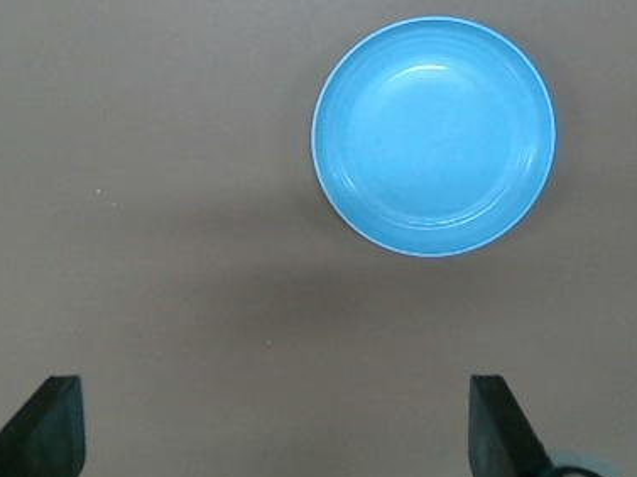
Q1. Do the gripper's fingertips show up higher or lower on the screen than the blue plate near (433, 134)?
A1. lower

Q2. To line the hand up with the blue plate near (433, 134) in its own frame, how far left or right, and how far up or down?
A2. 4.1 inches right; 1.4 inches up

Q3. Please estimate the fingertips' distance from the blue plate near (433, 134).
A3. 16.0 inches

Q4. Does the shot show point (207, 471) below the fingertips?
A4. yes

